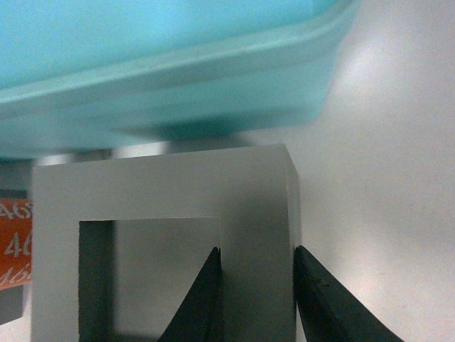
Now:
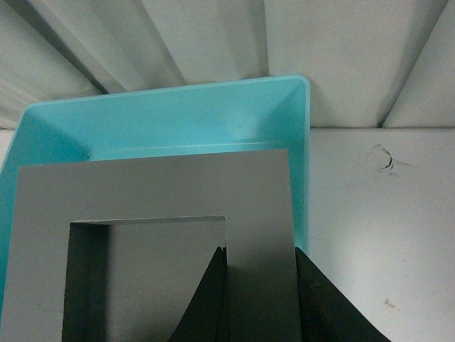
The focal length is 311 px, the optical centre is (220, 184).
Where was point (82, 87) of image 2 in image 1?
out of view
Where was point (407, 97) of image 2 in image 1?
out of view
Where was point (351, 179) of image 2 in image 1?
out of view
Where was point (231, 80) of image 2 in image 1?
out of view
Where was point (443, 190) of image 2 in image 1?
out of view
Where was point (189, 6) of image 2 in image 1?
out of view
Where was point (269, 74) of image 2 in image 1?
out of view
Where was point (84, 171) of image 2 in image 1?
moved
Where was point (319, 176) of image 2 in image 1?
out of view
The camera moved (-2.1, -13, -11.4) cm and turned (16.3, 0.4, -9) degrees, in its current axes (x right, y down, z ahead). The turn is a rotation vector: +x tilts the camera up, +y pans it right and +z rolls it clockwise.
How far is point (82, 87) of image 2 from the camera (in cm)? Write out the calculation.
Same point in image 1: out of view, so can't triangulate
Depth by eye ≈ 34.3 cm
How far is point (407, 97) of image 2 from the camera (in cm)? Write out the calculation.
Same point in image 1: out of view, so can't triangulate
Depth by eye ≈ 27.6 cm
